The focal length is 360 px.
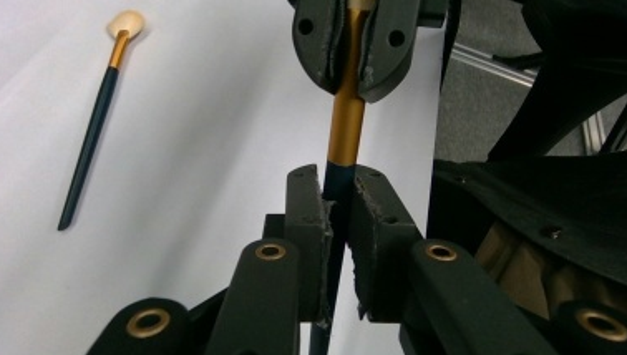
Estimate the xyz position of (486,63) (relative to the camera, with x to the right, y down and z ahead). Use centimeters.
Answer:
(65.3, -43.0, 136.8)

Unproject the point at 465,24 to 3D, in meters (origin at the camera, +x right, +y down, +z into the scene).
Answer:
(0.612, -0.620, 1.457)

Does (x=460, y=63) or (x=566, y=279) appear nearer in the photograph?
(x=566, y=279)

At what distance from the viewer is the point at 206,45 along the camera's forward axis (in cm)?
26.5

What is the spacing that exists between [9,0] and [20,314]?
222 millimetres

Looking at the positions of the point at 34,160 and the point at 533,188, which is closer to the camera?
the point at 34,160

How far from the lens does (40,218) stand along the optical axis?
7.40 inches

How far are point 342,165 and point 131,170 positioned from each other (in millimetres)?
164

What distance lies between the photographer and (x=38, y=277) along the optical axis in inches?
6.92

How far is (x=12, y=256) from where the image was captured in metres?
0.177

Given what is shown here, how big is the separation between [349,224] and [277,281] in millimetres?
40

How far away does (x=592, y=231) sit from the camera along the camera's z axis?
0.982 feet

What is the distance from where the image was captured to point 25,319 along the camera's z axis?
0.548 feet

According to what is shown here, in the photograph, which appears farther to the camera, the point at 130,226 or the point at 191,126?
the point at 191,126

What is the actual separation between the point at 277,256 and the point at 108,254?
6.21 inches

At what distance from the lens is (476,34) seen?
1.441 metres

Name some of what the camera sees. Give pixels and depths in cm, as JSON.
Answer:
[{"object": "thin stick", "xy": [345, 126], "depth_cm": 9.2}]

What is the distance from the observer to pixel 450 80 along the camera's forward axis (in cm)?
128.9
